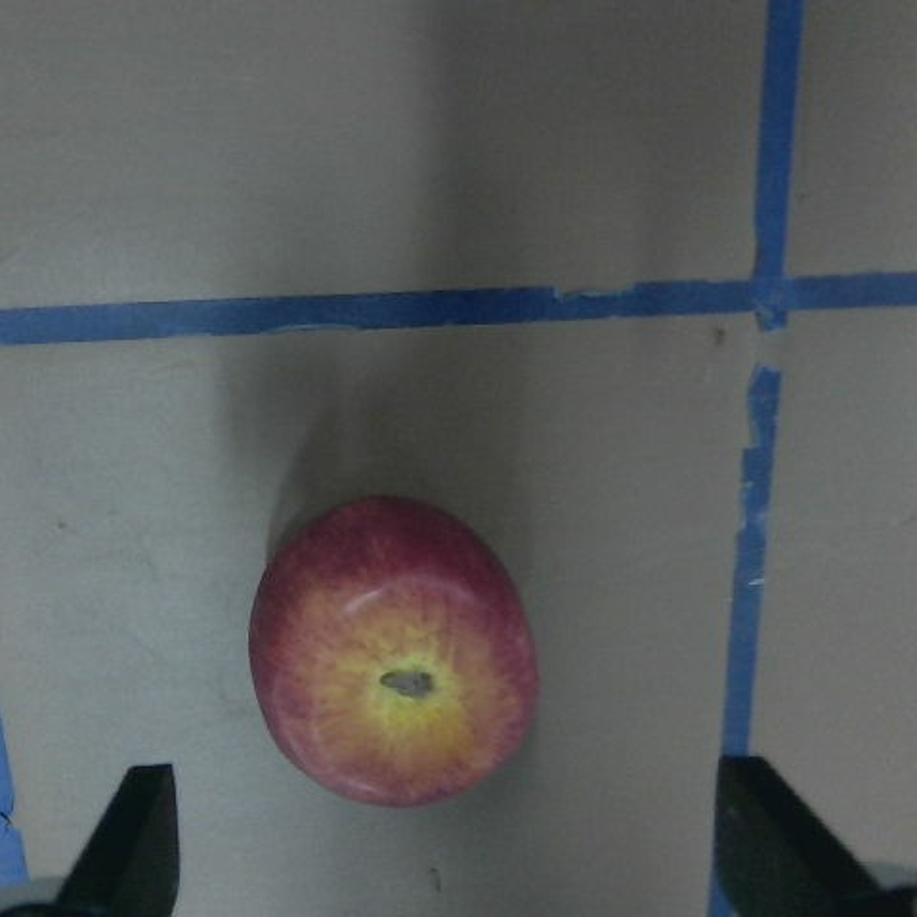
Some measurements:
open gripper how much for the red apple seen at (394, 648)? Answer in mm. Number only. 69
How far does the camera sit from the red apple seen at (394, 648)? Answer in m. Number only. 0.211
